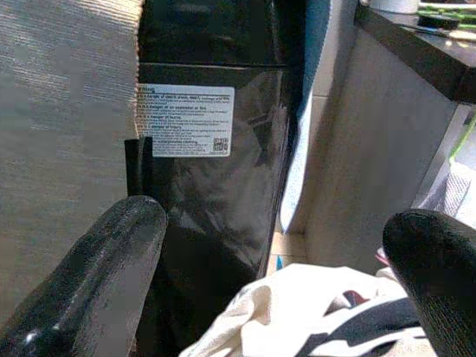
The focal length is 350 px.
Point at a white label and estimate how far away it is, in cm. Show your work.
Location: (187, 119)
Edge pixels: (137, 119), (232, 123)
Size in pixels = √((232 − 137)² + (123 − 119)²) = 95 px
Physical size ≈ 6.1 cm
Distance from the camera = focal length × physical size ÷ size in pixels = 350 × 6.1 ÷ 95 = 22.5 cm
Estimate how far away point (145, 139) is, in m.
0.220
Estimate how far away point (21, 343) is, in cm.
5.2
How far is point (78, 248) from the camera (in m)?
0.069
